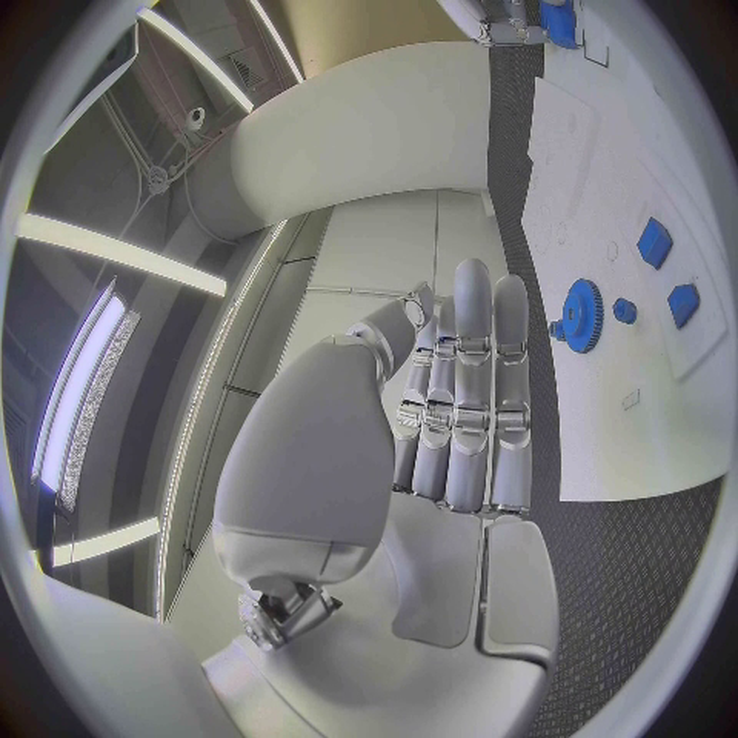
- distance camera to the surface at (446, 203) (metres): 1.519
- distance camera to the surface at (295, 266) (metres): 2.025
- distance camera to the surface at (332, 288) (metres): 1.513
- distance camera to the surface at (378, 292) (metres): 1.415
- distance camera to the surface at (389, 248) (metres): 1.500
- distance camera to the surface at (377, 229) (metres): 1.578
